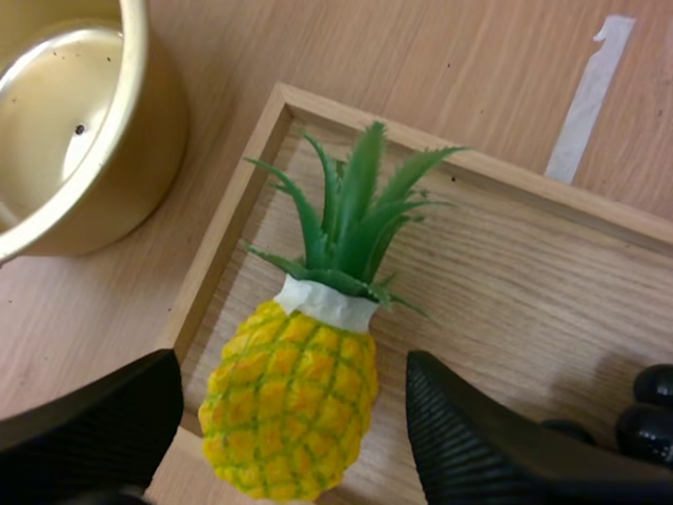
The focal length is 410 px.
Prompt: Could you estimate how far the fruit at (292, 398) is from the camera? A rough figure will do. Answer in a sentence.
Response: By my estimate, the fruit at (292, 398) is 124 mm from the camera.

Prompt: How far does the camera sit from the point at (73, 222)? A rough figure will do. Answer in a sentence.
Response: Along the camera's viewing axis, the point at (73, 222) is 161 mm out.

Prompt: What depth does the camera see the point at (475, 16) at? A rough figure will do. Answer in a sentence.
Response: The point at (475, 16) appears at a camera distance of 196 mm.

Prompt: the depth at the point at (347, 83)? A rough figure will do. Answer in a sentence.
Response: Measured from the camera, the point at (347, 83) is 203 mm away.

